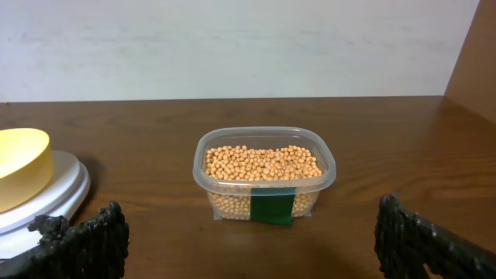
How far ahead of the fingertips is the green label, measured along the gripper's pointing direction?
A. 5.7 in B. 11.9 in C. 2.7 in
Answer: A. 5.7 in
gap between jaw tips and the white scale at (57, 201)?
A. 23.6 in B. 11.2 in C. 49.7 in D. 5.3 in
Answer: B. 11.2 in
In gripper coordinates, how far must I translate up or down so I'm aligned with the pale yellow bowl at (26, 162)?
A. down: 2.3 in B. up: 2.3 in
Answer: A. down: 2.3 in
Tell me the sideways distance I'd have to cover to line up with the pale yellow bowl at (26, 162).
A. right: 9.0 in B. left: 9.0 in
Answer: B. left: 9.0 in
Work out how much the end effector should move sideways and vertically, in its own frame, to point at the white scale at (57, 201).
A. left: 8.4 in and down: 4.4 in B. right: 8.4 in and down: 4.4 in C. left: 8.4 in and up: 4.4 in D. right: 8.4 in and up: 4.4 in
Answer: A. left: 8.4 in and down: 4.4 in
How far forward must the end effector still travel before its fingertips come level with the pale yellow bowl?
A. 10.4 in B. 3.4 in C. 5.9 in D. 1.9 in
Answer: C. 5.9 in
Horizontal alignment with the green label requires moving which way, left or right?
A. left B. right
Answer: B. right
